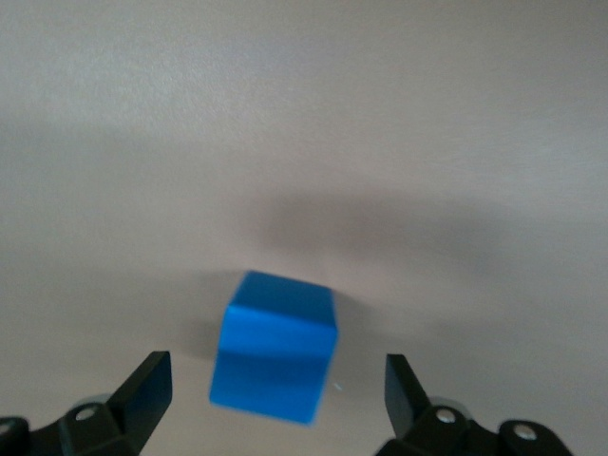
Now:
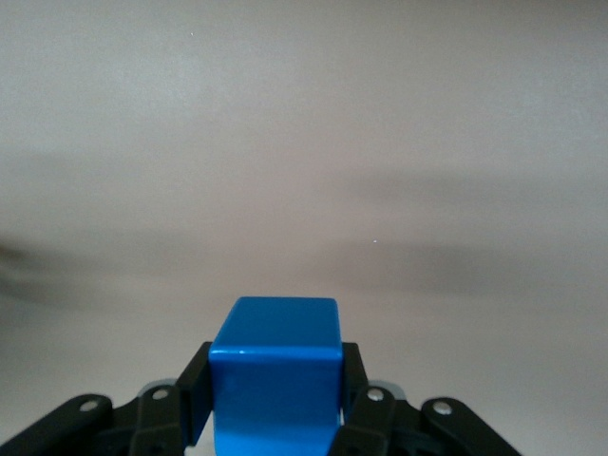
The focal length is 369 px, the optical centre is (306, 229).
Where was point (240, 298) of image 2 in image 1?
moved
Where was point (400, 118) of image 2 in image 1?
[418, 159]
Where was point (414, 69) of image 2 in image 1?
[460, 65]
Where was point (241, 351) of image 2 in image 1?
moved
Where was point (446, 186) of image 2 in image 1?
[490, 304]
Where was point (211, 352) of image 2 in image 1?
on the gripper
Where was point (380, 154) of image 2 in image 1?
[369, 225]
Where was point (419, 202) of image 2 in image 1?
[434, 328]
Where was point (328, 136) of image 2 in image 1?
[267, 175]
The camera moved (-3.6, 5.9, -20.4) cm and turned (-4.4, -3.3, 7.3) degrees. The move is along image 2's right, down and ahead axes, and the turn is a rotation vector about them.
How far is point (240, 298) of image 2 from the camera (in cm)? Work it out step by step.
Same point in image 1: it moved, so can't triangulate
Estimated depth ≈ 18.0 cm
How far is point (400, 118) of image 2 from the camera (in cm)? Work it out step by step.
Same point in image 1: (418, 159)
Lens distortion: small
With the camera's turn undone = (418, 159) rotated by (4.4, 3.3, -7.3) degrees = (432, 112)
Shift in x = 432 - 400 = 32 px
Pixels from centre = 432 - 306 = 126 px
Depth = (focal length × move right - pixels from centre × move ahead) / shift = (369 × (-3.6) - 126 × (-20.4)) / 32 = (-1328.4 - (-2570.4)) / 32 = 1242 / 32 = 38.8 cm
